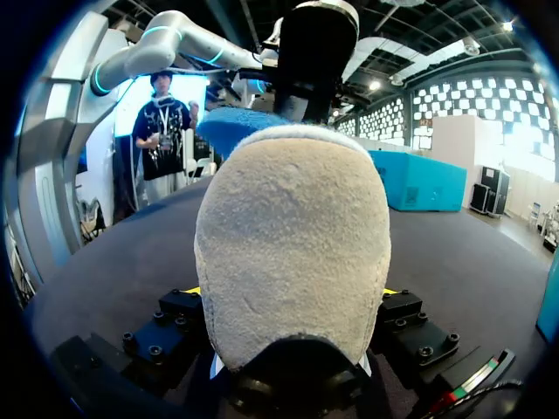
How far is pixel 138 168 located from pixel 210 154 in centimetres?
298.4

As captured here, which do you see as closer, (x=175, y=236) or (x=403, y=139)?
(x=175, y=236)

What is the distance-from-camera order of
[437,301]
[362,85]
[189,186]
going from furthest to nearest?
[362,85], [189,186], [437,301]

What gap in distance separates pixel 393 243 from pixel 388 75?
7065mm

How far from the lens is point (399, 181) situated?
382mm

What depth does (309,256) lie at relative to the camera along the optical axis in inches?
2.01

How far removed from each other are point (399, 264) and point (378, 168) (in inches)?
14.10

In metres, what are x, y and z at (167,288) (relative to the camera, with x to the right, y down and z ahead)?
(-0.121, 0.072, 0.138)

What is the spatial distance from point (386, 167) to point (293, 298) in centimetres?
48.1

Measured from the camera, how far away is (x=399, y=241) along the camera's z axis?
0.809 ft

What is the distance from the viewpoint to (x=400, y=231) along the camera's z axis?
28.2 centimetres

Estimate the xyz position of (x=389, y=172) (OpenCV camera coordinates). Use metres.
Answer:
(0.254, -0.110, 0.418)

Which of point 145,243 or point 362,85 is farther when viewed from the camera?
point 362,85

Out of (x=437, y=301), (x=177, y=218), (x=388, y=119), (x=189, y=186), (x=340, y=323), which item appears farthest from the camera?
(x=388, y=119)

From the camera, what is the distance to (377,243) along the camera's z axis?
0.191 feet

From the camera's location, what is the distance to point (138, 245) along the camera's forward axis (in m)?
0.200

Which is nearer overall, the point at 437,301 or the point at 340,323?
the point at 340,323

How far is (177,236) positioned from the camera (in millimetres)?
242

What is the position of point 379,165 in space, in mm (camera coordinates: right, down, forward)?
(248, -140, 465)

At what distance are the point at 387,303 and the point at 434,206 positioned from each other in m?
0.480

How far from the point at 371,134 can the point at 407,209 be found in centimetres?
715.5

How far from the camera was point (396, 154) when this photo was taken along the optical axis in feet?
1.242

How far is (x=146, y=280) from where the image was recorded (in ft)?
0.462
